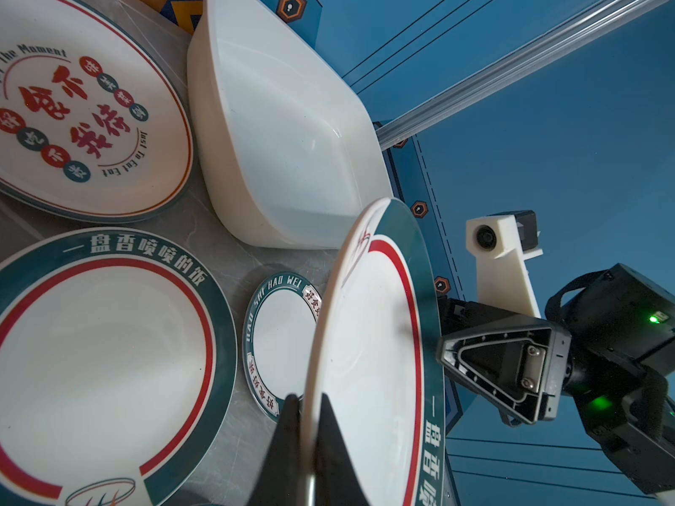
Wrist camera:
which farther the point at (x=309, y=156) vs the point at (x=44, y=336): The point at (x=309, y=156).
depth reading for the point at (x=7, y=58): 19.4 cm.
the point at (x=91, y=377) depth from viewpoint: 19.9 cm.
the point at (x=441, y=421) to the point at (x=327, y=420) dist: 18.3 cm.
